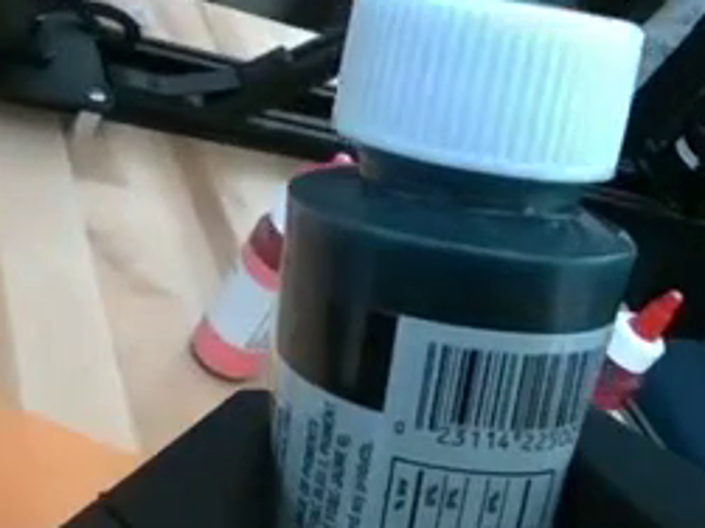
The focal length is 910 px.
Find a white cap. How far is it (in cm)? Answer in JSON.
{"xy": [487, 80], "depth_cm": 7.8}
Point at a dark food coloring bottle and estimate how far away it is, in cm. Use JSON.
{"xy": [456, 273], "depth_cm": 7.8}
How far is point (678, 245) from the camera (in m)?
0.84
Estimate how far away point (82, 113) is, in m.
0.50
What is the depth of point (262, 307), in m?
0.40
